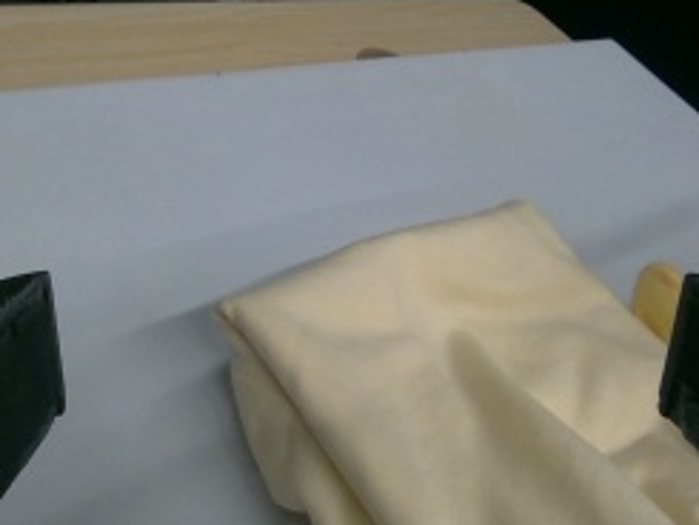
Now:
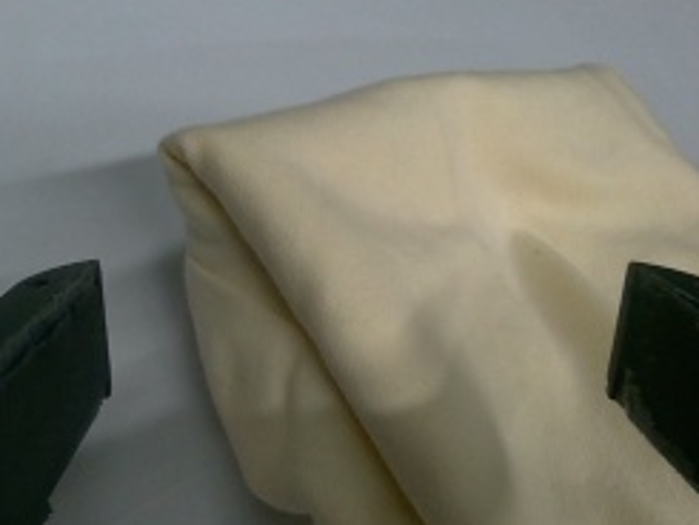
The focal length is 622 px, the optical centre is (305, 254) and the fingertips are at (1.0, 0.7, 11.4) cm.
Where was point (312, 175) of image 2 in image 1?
[296, 316]
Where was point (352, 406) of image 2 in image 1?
[323, 447]
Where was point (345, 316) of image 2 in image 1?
[316, 395]
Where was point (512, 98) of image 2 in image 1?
[441, 242]
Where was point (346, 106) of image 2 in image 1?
[319, 269]
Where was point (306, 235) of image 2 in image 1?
[291, 352]
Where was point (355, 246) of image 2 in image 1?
[321, 355]
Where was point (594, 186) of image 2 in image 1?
[510, 292]
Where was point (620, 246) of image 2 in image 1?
[532, 332]
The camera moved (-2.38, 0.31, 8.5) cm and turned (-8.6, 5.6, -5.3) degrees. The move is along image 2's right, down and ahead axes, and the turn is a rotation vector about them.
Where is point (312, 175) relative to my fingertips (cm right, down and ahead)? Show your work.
Same point in image 1: (296, 316)
Lens distortion: small
Without the rotation = (296, 316) rotated by (8.6, -5.6, 5.3) degrees = (234, 219)
Disparity in x = 234 - 312 = -78 px
Pixels from centre = 234 - 305 = -71 px
Depth = (focal length * move right - pixels from centre * move ahead) / disparity = (622 * (-2.38) - (-71) * 8.5) / (-78) = (-1480.36 - (-603.5)) / (-78) = -876.86 / (-78) = 11.2 cm
Right of the camera = (x - centre x) * depth / focal length = (312 - 305) * 11.2 / 622 = 0.1 cm
Down from the camera = (y - centre y) * depth / focal length = (175 - 254) * 11.2 / 622 = -1.4 cm
From the fingertips = (right, down, depth) - fingertips = (0.1, -1.4, 11.2) - (1.0, 0.7, 11.4) = (-0.9, -2.1, -0.2) cm
Would closing now pinch that exact spot? no
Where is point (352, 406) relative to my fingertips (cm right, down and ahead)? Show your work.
Same point in image 1: (323, 447)
Lens distortion: small
Without the rotation = (323, 447) rotated by (8.6, -5.6, 5.3) degrees = (249, 347)
Disparity in x = 249 - 352 = -103 px
Pixels from centre = 249 - 305 = -56 px
Depth = (focal length * move right - pixels from centre * move ahead) / disparity = (622 * (-2.38) - (-56) * 8.5) / (-103) = (-1480.36 - (-476)) / (-103) = -1004.36 / (-103) = 9.8 cm
Right of the camera = (x - centre x) * depth / focal length = (352 - 305) * 9.8 / 622 = 0.7 cm
Down from the camera = (y - centre y) * depth / focal length = (406 - 254) * 9.8 / 622 = 2.4 cm
From the fingertips = (right, down, depth) - fingertips = (0.7, 2.4, 9.8) - (1.0, 0.7, 11.4) = (-0.3, 1.7, -1.6) cm
Would closing now pinch that exact spot? maybe
